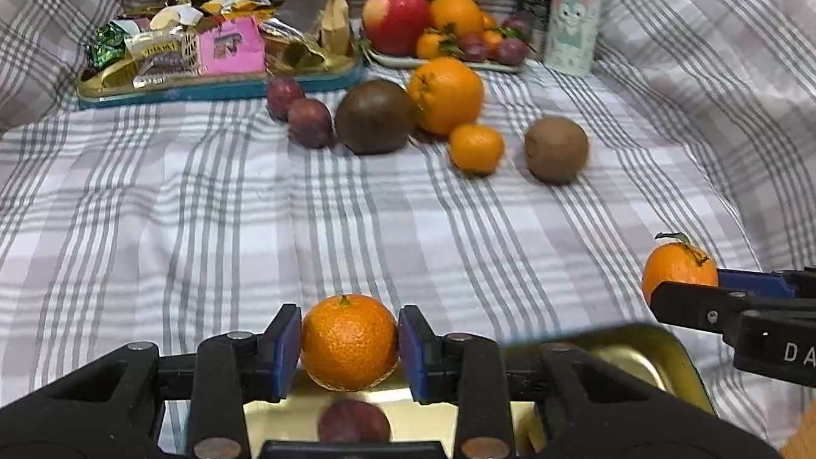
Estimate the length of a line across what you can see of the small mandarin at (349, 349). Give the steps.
Actual span ≈ 3.4 cm
Edge pixels: (349, 294), (349, 392)
Span in pixels = 392 - 294 = 98 px
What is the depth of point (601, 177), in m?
0.37
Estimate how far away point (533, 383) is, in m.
0.09
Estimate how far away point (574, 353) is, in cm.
9.1
